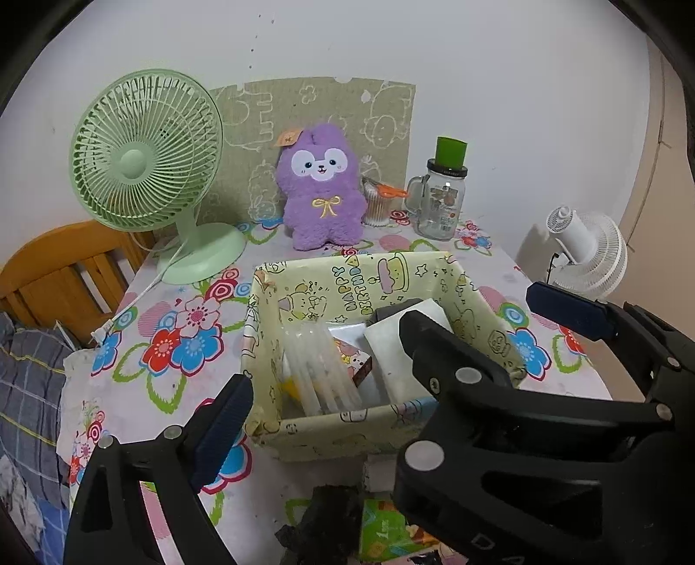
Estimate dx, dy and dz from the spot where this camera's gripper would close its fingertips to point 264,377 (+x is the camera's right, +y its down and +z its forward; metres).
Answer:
(-0.060, 0.017, 0.045)

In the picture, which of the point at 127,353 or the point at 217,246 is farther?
the point at 217,246

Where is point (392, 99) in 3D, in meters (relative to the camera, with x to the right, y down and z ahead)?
(0.079, -0.385, 0.390)

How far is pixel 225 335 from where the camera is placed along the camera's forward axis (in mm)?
297

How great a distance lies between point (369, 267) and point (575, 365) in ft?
1.050

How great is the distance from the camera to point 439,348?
0.080 meters

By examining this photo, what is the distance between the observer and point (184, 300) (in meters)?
0.335

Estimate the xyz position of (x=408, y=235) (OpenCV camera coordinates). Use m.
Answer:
(0.107, -0.126, 0.474)

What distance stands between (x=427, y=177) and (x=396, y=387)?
0.363m

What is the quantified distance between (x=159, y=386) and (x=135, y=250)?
0.371m

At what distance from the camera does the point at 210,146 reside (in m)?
0.242

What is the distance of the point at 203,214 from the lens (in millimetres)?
473

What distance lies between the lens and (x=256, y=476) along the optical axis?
18.5 centimetres

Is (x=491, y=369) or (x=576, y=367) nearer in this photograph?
(x=491, y=369)

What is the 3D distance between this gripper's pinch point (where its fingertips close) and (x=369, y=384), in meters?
0.128

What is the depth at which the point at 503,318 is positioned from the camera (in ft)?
1.078

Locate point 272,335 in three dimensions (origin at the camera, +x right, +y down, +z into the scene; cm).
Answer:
(-6.9, 2.8, 22.6)

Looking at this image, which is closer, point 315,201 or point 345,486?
point 345,486

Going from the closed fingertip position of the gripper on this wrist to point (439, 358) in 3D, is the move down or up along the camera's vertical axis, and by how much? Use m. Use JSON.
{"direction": "up", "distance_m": 0.018}

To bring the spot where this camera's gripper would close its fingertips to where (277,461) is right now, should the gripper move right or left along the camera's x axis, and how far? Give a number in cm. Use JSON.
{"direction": "left", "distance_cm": 6.3}

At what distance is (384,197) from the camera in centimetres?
45.4

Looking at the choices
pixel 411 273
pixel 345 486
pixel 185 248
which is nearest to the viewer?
pixel 345 486

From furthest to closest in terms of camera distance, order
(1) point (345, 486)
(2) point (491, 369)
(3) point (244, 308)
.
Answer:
(3) point (244, 308) > (1) point (345, 486) > (2) point (491, 369)

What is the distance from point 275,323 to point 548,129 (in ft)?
2.594

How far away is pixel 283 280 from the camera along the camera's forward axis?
9.50 inches

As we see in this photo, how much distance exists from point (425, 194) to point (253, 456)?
450mm

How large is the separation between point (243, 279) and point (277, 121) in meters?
0.293
